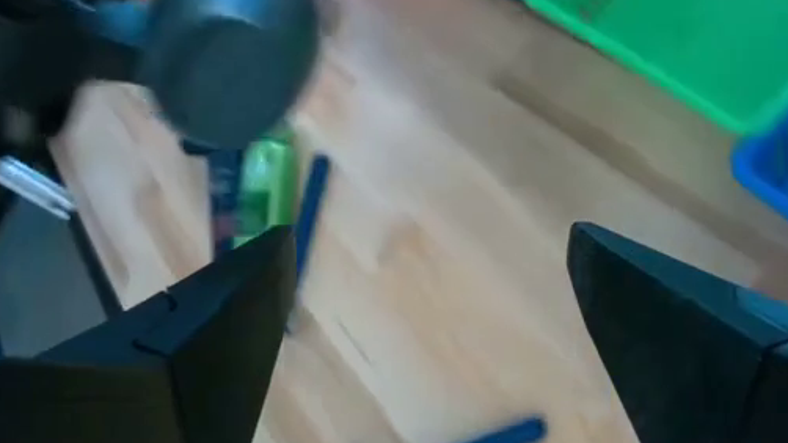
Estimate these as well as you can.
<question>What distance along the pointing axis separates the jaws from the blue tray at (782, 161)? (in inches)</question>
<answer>Approximately 3.0 in.</answer>
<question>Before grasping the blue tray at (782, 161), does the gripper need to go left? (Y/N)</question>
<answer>N.</answer>
